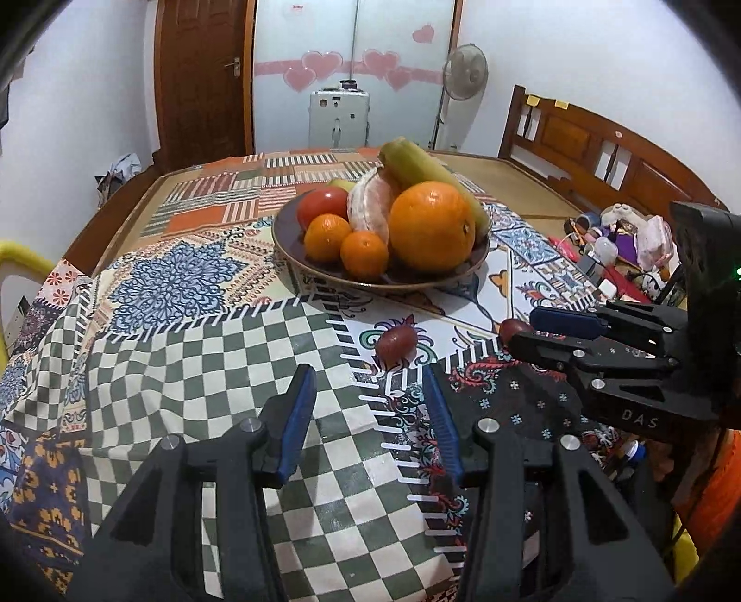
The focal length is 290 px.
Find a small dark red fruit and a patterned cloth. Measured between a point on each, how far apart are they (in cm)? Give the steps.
Small dark red fruit: at (397, 341), depth ≈ 15.9 cm
Patterned cloth: at (199, 324), depth ≈ 17.5 cm
Gap in the image plane ≈ 13.7 cm
Depth gap = 17.5 - 15.9 = 1.6 cm
Total distance = sqrt(gap in the image plane^2 + depth gap^2) = sqrt(13.7^2 + 1.6^2) = 13.8 cm
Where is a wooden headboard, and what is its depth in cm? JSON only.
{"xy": [564, 134], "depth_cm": 101.9}
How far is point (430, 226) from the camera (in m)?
0.171
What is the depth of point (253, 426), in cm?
7.6
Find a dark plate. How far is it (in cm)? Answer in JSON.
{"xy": [402, 274], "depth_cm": 20.6}
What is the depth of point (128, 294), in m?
0.185
